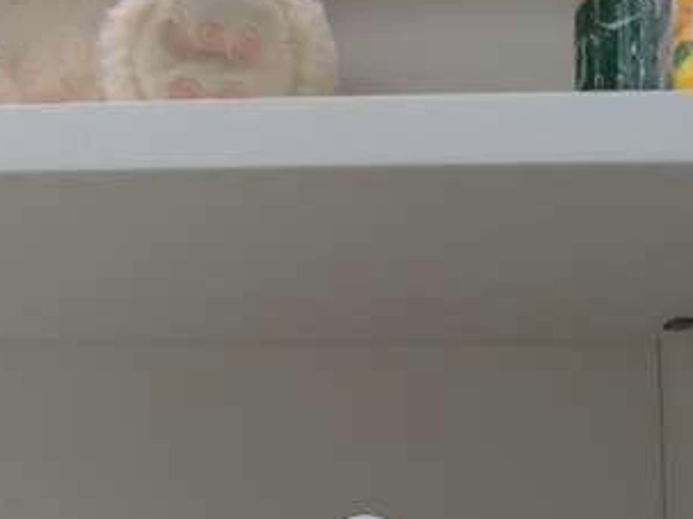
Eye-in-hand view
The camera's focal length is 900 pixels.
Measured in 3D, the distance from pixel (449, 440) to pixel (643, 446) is 93 mm.
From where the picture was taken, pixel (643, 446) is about 425 mm away.
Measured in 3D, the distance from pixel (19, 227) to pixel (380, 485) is 230 mm.
